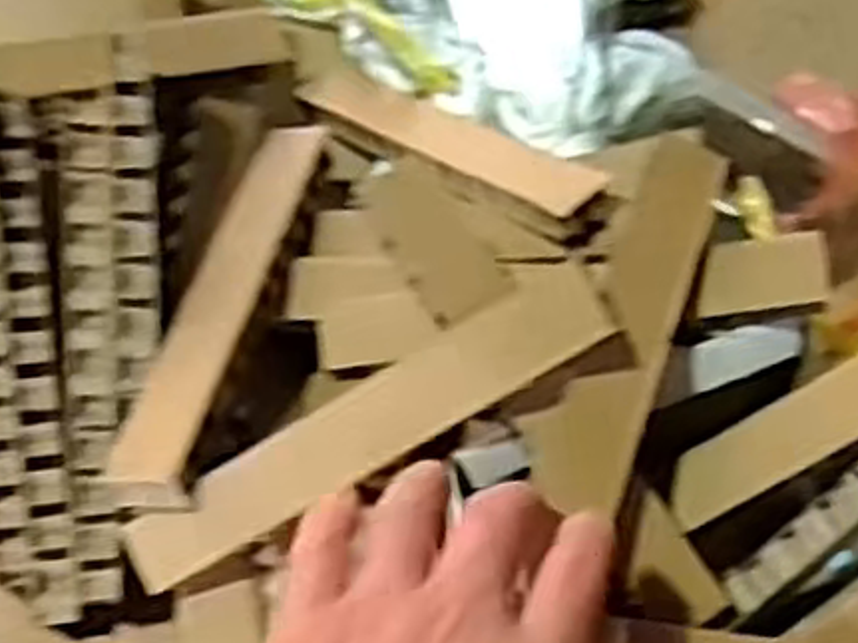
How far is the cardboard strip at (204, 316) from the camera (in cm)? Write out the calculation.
Opposite edges: (291, 127), (134, 507)
Actual size ≈ 17.0 cm
Apparent size = sqrt((291 - 134)^2 + (507 - 127)^2) = 411 px
Focal length ≈ 1370 px
Distance = focal length * actual size / apparent size = 1370 * 17.0 / 411 = 56.7 cm
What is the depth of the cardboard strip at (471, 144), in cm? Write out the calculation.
Opposite edges: (313, 80), (591, 212)
Actual size ≈ 13.8 cm
Apparent size = sqrt((591 - 313)^2 + (212 - 80)^2) = 308 px
Distance = focal length * actual size / apparent size = 1370 * 13.8 / 308 = 61.4 cm
